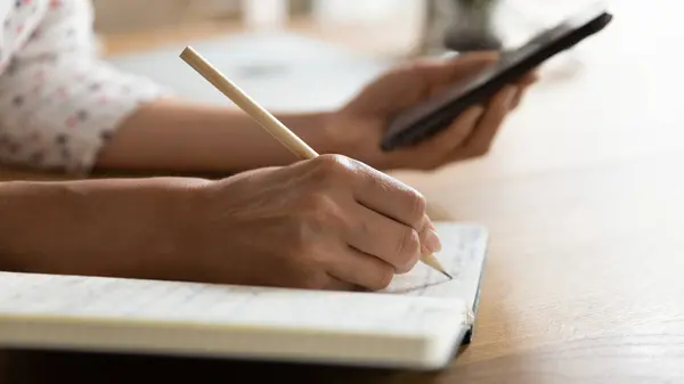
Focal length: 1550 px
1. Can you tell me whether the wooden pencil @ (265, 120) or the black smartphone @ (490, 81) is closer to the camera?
wooden pencil
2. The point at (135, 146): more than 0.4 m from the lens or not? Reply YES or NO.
YES
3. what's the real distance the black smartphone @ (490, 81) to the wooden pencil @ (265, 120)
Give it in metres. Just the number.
0.199
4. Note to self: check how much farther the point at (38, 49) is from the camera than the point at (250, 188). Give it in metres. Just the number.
0.286
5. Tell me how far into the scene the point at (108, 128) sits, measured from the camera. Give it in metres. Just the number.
0.952
